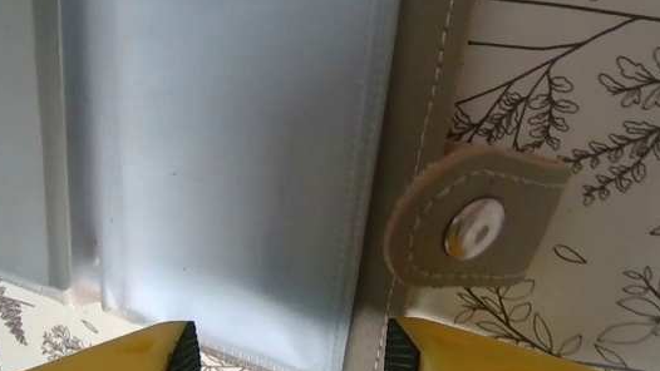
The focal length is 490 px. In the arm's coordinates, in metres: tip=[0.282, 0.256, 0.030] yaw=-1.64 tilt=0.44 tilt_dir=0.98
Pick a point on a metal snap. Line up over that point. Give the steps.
Metal snap: at (472, 231)
Where the gripper would land: (306, 321)
Gap right in the picture ≈ 0.030 m
Gap up in the picture ≈ 0.023 m
Picture right, in the arm's axes = (cos(yaw), sin(yaw)) = (cos(-1.64), sin(-1.64)) = (-0.069, -0.998)
Picture up, in the arm's axes = (-sin(yaw), cos(yaw)) = (0.998, -0.069)
Move = gap right × picture right + gap up × picture up = 0.030 × (-0.069, -0.998) + 0.023 × (0.998, -0.069) = (0.021, -0.032) m
New position = tip + move = (0.282, 0.256) + (0.021, -0.032) = (0.303, 0.224) m
Length of the move = √(0.021² + (-0.032)²) = 0.038 m
Lined up before moving (within 0.02 m)? 0.038 ≥ 0.02, so no
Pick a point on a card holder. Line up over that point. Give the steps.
Card holder: at (246, 105)
Where the gripper would land: (306, 321)
Gap right in the picture ≈ -0.010 m
Gap up in the picture ≈ 0.043 m
Picture right, in the arm's axes = (cos(yaw), sin(yaw)) = (cos(-1.64), sin(-1.64)) = (-0.069, -0.998)
Picture up, in the arm's axes = (-sin(yaw), cos(yaw)) = (0.998, -0.069)
Move = gap right × picture right + gap up × picture up = -0.010 × (-0.069, -0.998) + 0.043 × (0.998, -0.069) = (0.044, 0.007) m
New position = tip + move = (0.282, 0.256) + (0.044, 0.007) = (0.326, 0.263) m
Length of the move = √(0.044² + 0.007²) = 0.045 m
Lined up before moving (within 0.02 m)? 0.045 ≥ 0.02, so no
